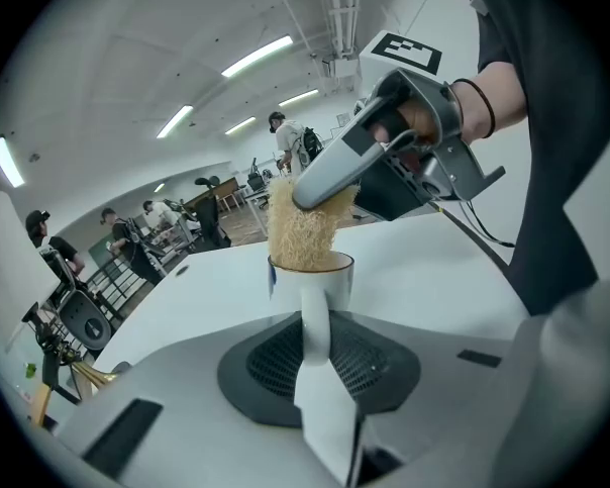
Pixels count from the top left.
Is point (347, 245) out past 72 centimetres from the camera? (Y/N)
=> N
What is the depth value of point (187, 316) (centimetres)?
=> 27 centimetres
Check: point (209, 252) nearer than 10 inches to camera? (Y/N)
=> N
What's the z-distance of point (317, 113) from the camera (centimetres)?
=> 428 centimetres
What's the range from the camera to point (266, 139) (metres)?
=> 4.75 metres
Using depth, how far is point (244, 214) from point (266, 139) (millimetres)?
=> 2845 millimetres
